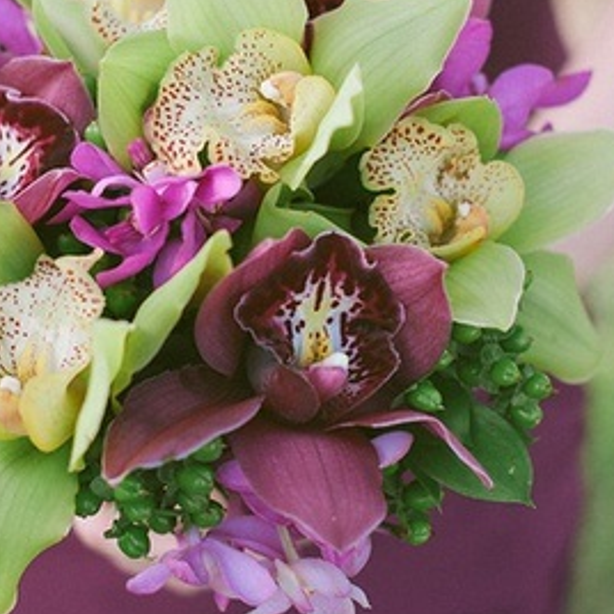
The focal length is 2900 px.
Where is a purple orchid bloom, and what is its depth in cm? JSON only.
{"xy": [301, 381], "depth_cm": 82.9}
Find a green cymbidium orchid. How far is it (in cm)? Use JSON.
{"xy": [14, 376], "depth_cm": 83.7}
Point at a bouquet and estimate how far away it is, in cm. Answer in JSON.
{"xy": [214, 241], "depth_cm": 81.8}
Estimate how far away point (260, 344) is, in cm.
84.0
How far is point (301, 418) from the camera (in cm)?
83.8
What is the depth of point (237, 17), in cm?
86.2
